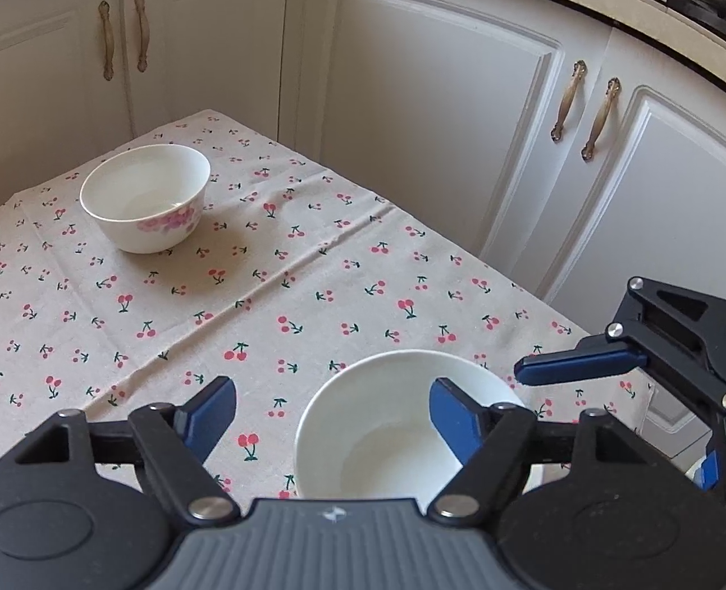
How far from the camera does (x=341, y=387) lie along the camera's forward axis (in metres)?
0.18

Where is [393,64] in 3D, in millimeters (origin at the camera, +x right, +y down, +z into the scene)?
(62, -425, 690)

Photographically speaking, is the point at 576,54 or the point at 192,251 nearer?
the point at 192,251

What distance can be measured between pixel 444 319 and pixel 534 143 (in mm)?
465

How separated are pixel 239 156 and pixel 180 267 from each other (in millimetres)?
174

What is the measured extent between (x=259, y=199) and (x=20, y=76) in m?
0.47

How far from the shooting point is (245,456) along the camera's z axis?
22.0cm

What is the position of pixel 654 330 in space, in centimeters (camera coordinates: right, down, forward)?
(12.9, 1.6, 15.2)

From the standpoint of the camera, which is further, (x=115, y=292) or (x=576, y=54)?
(x=576, y=54)

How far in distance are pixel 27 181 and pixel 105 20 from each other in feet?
0.96

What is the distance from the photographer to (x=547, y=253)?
701mm

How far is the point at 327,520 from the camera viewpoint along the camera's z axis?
0.06 meters

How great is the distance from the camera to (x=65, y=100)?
1.612 feet

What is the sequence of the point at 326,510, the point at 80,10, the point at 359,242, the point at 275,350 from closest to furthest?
the point at 326,510, the point at 275,350, the point at 359,242, the point at 80,10

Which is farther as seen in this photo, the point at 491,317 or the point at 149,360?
the point at 491,317

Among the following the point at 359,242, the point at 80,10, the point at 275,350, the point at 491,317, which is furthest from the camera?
the point at 80,10

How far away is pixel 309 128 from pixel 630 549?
0.98 metres

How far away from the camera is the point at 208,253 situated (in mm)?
322

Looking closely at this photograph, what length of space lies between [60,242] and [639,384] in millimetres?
517

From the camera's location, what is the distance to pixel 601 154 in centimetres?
54.4

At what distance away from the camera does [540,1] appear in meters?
0.47

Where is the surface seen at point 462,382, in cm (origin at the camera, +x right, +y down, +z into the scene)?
(4.3, 3.7, 17.4)

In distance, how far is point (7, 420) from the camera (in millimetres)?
193
